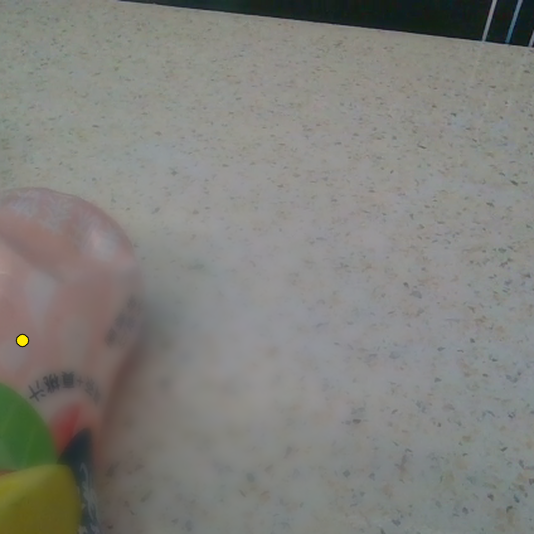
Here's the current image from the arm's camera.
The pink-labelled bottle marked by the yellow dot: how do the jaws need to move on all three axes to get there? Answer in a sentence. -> Measured from the fingertips in the gripper frame, the pink-labelled bottle marked by the yellow dot lies 3.0 inches left, 0.3 inches up and 1.6 inches forward.
